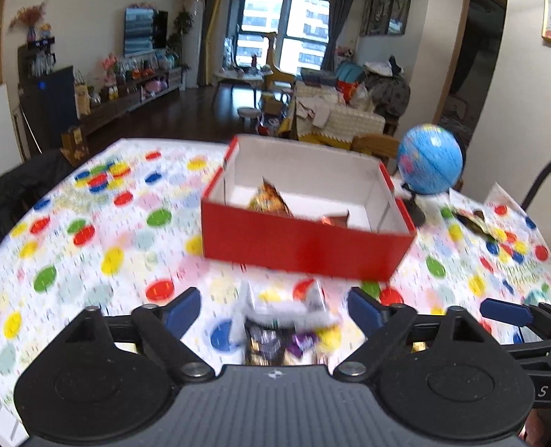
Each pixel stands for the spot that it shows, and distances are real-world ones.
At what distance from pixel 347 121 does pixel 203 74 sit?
11.512 feet

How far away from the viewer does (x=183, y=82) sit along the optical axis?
398.5cm

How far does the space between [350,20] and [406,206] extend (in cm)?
460.9

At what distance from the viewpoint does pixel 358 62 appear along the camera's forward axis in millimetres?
3459

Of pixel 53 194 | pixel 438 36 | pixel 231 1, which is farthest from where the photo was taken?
pixel 231 1

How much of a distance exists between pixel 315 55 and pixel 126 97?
3325mm

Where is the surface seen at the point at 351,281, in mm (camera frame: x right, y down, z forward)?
(113, 86, 380)

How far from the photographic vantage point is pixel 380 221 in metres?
0.442

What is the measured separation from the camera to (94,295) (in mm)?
293

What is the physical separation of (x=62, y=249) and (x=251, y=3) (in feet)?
17.341

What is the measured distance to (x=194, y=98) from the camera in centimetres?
359.5

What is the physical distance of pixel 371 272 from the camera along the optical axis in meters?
0.365

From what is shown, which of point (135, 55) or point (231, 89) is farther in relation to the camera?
point (231, 89)

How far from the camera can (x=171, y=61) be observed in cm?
346.8

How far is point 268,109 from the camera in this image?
327.9 cm

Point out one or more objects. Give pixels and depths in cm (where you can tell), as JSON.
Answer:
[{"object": "brown packet", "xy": [334, 219]}, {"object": "orange snack packet", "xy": [270, 201], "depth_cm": 39.3}, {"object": "red open box", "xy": [306, 239], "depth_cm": 32.8}]

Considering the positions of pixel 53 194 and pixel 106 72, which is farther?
pixel 106 72

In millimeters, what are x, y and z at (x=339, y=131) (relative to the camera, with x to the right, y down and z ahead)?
(492, -714, 1944)
